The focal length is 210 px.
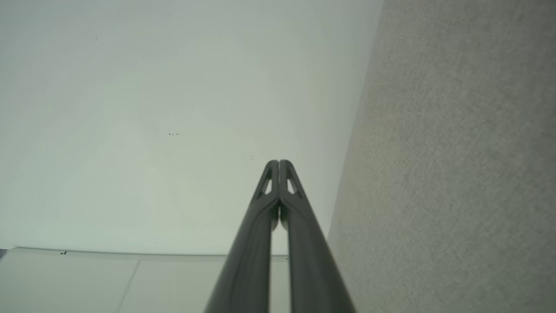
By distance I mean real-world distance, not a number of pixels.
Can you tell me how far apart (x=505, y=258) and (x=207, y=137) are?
603 millimetres

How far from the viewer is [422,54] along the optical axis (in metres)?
0.194

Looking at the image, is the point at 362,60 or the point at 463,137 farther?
the point at 362,60

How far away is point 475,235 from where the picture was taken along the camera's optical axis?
0.140 m

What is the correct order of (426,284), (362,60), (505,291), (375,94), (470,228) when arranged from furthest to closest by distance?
(362,60)
(375,94)
(426,284)
(470,228)
(505,291)

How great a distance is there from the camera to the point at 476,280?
0.455ft

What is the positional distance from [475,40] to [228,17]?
0.479 meters

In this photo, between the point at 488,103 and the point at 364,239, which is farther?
the point at 364,239

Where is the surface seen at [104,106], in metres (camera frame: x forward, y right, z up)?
(0.557, -0.461, 0.128)

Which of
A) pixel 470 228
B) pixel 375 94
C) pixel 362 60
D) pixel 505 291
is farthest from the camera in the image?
pixel 362 60

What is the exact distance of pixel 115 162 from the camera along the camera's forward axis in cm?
64.0

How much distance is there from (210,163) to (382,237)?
0.516 meters

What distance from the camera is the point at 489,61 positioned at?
0.130 m

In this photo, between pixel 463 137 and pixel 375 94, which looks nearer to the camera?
pixel 463 137

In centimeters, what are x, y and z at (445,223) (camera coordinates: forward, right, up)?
(16.6, 13.7, -5.6)

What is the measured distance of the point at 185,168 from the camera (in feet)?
2.159

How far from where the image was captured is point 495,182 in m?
0.128

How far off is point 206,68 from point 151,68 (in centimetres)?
13.7

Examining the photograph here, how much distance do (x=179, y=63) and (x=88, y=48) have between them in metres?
0.221

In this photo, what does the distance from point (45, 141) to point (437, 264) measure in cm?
92.9

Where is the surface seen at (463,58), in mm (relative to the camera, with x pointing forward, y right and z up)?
(150, 137, 70)

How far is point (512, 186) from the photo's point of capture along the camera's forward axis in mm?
118

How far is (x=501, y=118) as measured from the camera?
12.4cm
